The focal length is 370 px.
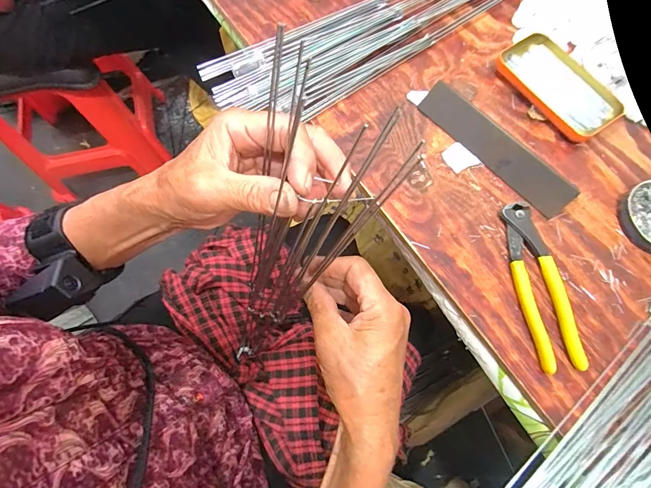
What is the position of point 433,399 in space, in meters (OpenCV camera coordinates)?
(0.283, 0.408, 0.958)

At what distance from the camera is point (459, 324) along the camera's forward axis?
378 millimetres

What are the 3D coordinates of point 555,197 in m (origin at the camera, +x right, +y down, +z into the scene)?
(0.241, -0.048, 0.382)

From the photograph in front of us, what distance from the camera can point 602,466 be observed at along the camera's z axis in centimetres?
31.1

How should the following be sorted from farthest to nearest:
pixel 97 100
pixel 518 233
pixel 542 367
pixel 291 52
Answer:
pixel 97 100
pixel 291 52
pixel 518 233
pixel 542 367

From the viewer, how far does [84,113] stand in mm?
938

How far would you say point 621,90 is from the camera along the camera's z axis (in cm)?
43.2

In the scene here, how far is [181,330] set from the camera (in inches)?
19.09

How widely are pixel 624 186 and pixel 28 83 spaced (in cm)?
110.8

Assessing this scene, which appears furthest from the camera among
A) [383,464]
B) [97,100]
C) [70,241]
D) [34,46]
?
[97,100]

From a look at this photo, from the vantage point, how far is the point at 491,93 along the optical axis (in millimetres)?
446

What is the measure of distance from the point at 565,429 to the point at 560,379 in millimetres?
42

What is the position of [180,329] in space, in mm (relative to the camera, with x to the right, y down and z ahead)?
(-193, 114, 485)

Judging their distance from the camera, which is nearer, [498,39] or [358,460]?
[358,460]

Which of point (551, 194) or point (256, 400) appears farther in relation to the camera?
point (256, 400)

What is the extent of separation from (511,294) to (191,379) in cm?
34.2

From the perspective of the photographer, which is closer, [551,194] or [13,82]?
[551,194]

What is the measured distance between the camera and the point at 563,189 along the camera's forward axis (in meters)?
0.38

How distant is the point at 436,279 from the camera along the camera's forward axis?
0.38m

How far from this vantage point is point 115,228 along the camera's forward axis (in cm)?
28.0

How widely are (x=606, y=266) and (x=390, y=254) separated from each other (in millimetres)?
642

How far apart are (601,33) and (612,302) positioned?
1.119 feet

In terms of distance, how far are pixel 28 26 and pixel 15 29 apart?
0.03 metres
